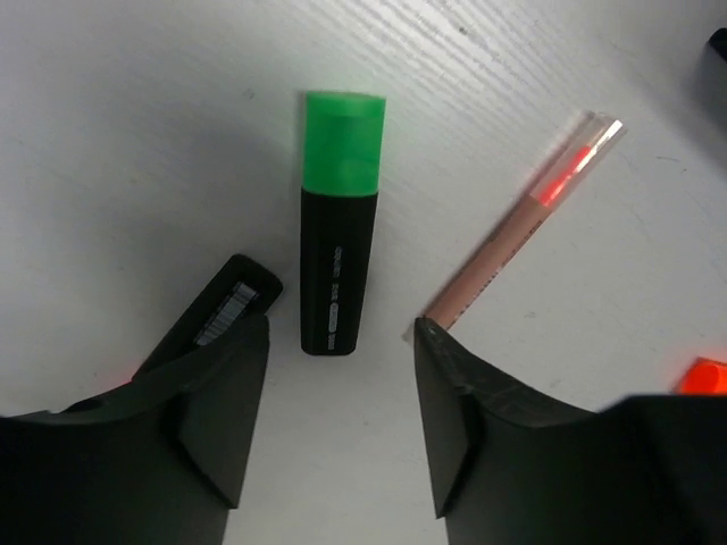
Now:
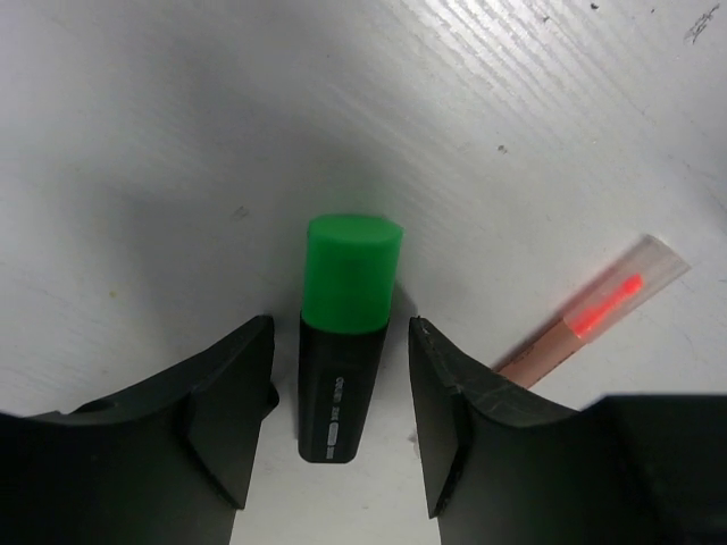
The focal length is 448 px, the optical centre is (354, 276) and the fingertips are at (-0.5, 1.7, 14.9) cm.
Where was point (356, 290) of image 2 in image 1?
[350, 148]
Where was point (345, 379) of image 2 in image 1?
[343, 249]
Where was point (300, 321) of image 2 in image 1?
[301, 195]
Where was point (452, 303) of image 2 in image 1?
[433, 183]
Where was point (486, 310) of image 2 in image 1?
[463, 189]
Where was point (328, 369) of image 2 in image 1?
[327, 236]
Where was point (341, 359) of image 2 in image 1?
[339, 224]
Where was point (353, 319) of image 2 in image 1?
[348, 182]
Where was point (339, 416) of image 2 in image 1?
[338, 293]
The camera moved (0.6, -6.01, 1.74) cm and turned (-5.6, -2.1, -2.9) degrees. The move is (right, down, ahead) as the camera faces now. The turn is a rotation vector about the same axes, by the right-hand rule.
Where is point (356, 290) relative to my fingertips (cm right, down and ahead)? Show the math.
Match in image 1: (350, 148)
Lens distortion: small
With the camera's turn undone = (350, 148) rotated by (5.6, 2.1, 2.9) degrees = (374, 99)
Disparity in y = 99 - 290 = -191 px
Pixels from centre = 99 - 276 = -177 px
Depth = (focal length × move down - pixels from centre × move ahead) / disparity = (448 × (-6.01) - (-177) × 1.74) / (-191) = (-2692.48 - (-307.98)) / (-191) = -2384.5 / (-191) = 12.5 cm
Right of the camera = (x - centre x) × depth / focal length = (356 - 354) × 12.5 / 448 = 0.1 cm
Down from the camera = (y - centre y) × depth / focal length = (290 - 276) × 12.5 / 448 = 0.4 cm
Offset = (right, down, depth) - fingertips = (0.1, 0.4, 12.5) - (-0.5, 1.7, 14.9) = (0.6, -1.3, -2.4) cm
Between the fingers? no
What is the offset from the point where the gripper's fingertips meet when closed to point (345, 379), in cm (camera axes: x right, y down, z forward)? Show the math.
Match in image 1: (343, 249)
Lens distortion: small
With the camera's turn undone = (343, 249) rotated by (5.6, 2.1, 2.9) degrees = (362, 205)
Disparity in y = 205 - 379 = -174 px
Pixels from centre = 205 - 276 = -71 px
Depth = (focal length × move down - pixels from centre × move ahead) / disparity = (448 × (-6.01) - (-71) × 1.74) / (-174) = (-2692.48 - (-123.54)) / (-174) = -2568.94 / (-174) = 14.8 cm
Right of the camera = (x - centre x) × depth / focal length = (345 - 354) × 14.8 / 448 = -0.3 cm
Down from the camera = (y - centre y) × depth / focal length = (379 - 276) × 14.8 / 448 = 3.4 cm
Offset = (right, down, depth) - fingertips = (-0.3, 3.4, 14.8) - (-0.5, 1.7, 14.9) = (0.2, 1.7, -0.1) cm
Between the fingers? yes
